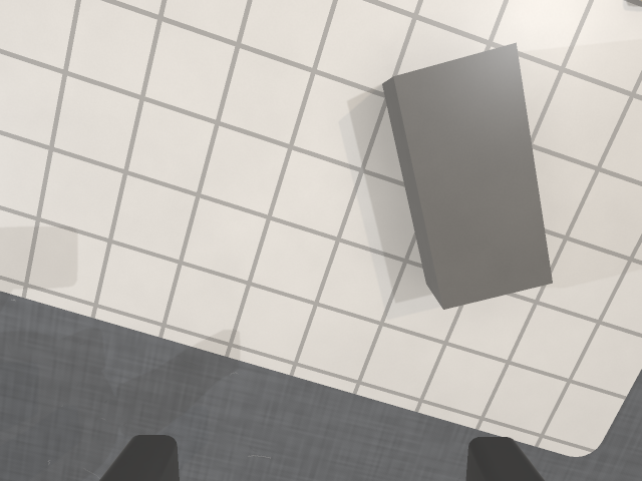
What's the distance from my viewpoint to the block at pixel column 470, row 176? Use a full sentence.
The block at pixel column 470, row 176 has a depth from the camera of 0.210 meters.

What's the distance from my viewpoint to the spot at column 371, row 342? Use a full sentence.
Along the camera's viewing axis, the spot at column 371, row 342 is 0.270 meters out.

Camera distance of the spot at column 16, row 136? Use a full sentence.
Looking through the camera, the spot at column 16, row 136 is about 0.242 meters away.

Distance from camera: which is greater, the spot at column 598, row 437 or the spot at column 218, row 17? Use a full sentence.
Between the spot at column 218, row 17 and the spot at column 598, row 437, the one that lies farther from the camera is the spot at column 598, row 437.

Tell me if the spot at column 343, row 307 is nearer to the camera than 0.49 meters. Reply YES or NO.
YES.

